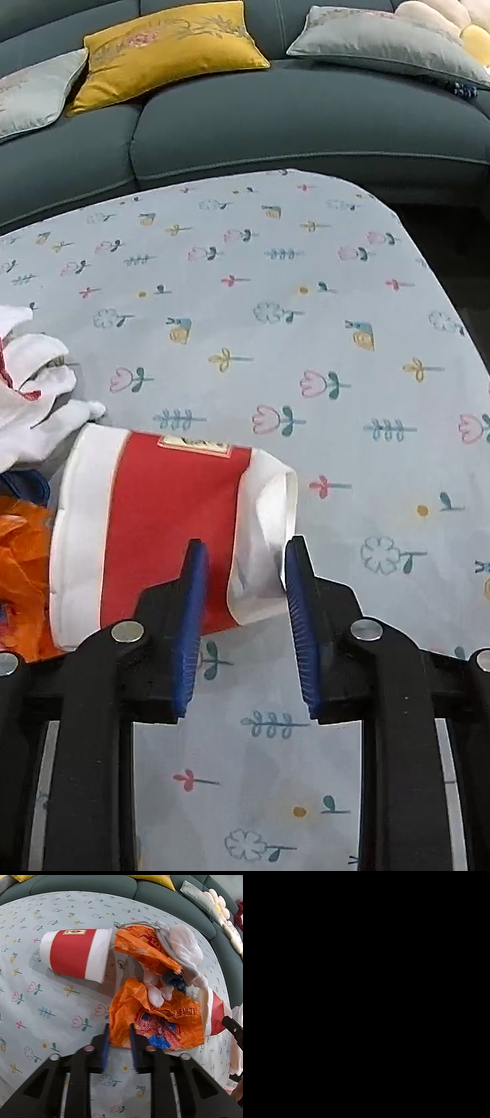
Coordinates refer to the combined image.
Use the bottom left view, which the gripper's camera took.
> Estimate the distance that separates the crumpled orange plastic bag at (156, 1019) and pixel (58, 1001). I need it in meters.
0.122
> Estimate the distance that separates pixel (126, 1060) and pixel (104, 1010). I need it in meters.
0.068
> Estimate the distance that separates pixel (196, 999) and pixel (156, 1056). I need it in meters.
0.162
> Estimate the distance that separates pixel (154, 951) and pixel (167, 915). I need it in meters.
0.284
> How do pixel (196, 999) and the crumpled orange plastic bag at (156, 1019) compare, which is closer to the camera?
crumpled orange plastic bag at (156, 1019)
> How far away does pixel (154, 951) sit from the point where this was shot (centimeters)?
9.6
